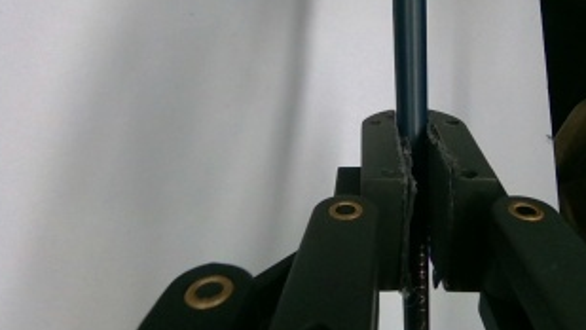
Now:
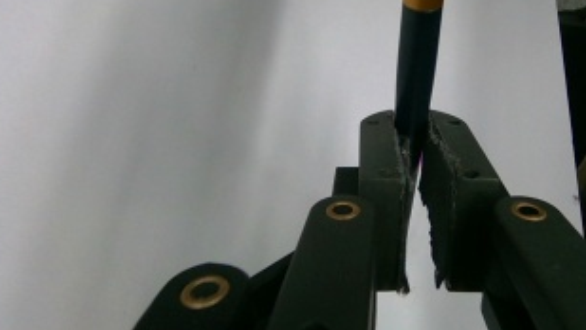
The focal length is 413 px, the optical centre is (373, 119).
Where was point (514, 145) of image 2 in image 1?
[499, 89]
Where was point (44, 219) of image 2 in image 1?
[51, 147]
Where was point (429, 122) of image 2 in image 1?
on the gripper
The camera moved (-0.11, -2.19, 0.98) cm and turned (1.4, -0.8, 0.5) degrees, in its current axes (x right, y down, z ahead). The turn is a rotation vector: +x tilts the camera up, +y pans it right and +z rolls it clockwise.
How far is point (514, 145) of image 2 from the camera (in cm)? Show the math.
Match in image 1: (499, 89)
Lens distortion: small
Without the rotation = (499, 89) rotated by (-1.4, 0.8, -0.5) degrees = (505, 98)
Shift in y = 98 − 145 = -47 px
Pixels from centre = 98 − 119 = -21 px
Depth = (focal length × move down − pixels from centre × move ahead) / shift = (413 × (-2.19) − (-21) × 0.98) / (-47) = (-904.47 − (-20.58)) / (-47) = -883.89 / (-47) = 18.8 cm
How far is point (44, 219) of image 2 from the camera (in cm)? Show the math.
Match in image 1: (51, 147)
Lens distortion: small
Without the rotation = (51, 147) rotated by (-1.4, 0.8, -0.5) degrees = (60, 160)
Shift in y = 160 − 219 = -59 px
Pixels from centre = 160 − 119 = 41 px
Depth = (focal length × move down − pixels from centre × move ahead) / shift = (413 × (-2.19) − 41 × 0.98) / (-59) = (-904.47 − 40.18) / (-59) = -944.65 / (-59) = 16.0 cm
